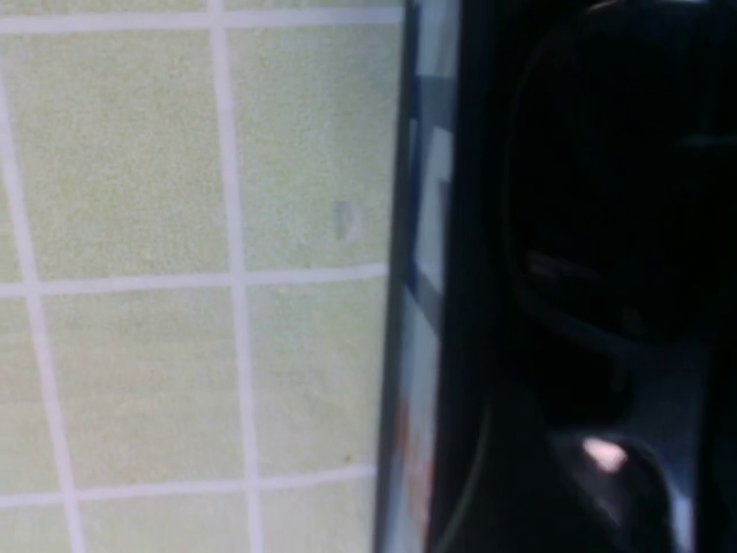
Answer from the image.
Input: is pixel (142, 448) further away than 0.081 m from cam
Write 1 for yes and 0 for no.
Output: 1
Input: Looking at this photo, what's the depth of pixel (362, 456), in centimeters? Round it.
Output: 17 cm
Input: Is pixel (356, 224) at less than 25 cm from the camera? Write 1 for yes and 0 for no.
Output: 1
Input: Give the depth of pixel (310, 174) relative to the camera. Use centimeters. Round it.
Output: 15 cm
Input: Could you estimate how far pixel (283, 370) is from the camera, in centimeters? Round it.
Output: 16 cm
